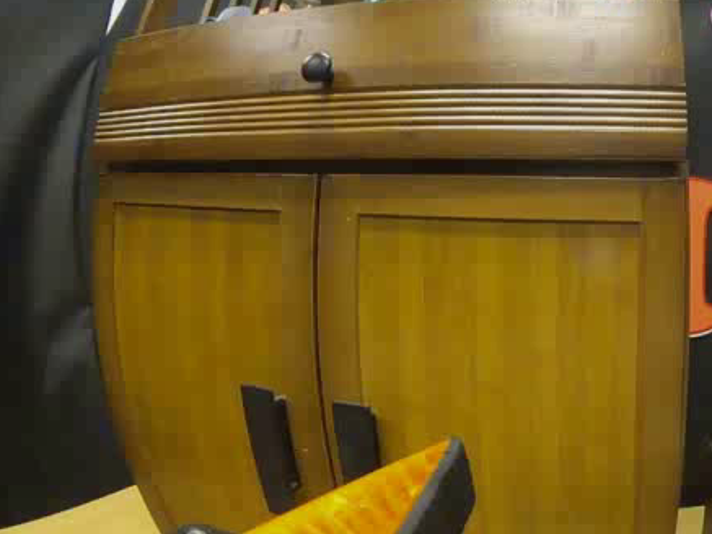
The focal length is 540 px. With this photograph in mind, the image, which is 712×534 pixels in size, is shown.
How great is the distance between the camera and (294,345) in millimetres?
462

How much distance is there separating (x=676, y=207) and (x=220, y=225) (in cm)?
39.7

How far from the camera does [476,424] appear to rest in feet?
1.317

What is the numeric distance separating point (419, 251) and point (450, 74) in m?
0.164

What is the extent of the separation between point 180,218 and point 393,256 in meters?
0.232

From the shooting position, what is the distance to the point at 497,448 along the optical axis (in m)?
0.396

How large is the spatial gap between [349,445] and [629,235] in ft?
0.967

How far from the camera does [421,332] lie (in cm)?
41.4

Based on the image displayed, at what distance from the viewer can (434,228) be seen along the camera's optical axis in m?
0.404

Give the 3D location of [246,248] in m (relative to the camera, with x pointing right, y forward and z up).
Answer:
(-0.102, 0.476, 0.016)

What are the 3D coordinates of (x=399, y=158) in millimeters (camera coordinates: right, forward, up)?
(34, 415, 98)

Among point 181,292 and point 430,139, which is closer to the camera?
point 430,139

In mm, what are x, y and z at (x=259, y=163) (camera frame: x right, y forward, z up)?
(-93, 472, 102)

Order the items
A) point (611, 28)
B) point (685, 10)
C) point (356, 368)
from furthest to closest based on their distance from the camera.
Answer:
point (685, 10), point (356, 368), point (611, 28)

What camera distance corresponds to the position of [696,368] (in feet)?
2.506

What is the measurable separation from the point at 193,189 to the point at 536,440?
399 mm

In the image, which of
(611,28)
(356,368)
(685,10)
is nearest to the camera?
(611,28)

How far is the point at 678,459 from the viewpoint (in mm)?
335

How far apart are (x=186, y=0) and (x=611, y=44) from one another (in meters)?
1.147

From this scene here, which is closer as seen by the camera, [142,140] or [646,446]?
[646,446]

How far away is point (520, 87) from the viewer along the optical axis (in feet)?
1.207

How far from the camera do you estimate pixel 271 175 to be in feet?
1.518

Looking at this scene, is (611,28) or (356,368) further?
(356,368)
